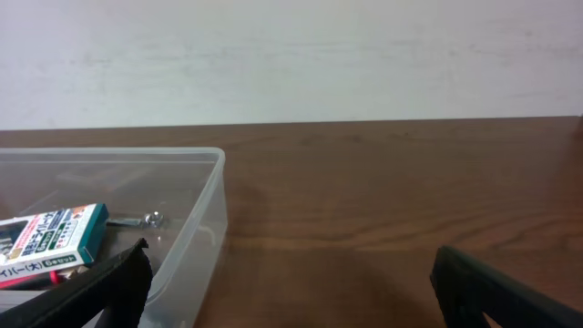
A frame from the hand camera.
**Question:** Depth-wise, which is further back, the surface at [71, 35] or the surface at [127, 217]? Answer in a sentence.
**Answer:** The surface at [71, 35], it's more distant.

**Question:** distance camera the surface at [413, 205]
Tell me briefly.
**Answer:** 38.0 cm, roughly.

**Question:** Distance of the surface at [505, 306] from camera < 2.8 cm? Write 1 for yes and 0 for no.
**Answer:** 0

**Question:** What's the depth to the surface at [411, 138]? Answer in a sentence.
**Answer:** I'd say 54.1 cm.

**Question:** The surface at [433, 55] and the surface at [111, 121]: how much farther off is the second one? Answer in a sentence.
**Answer:** The surface at [111, 121] sits 9.8 cm further back.

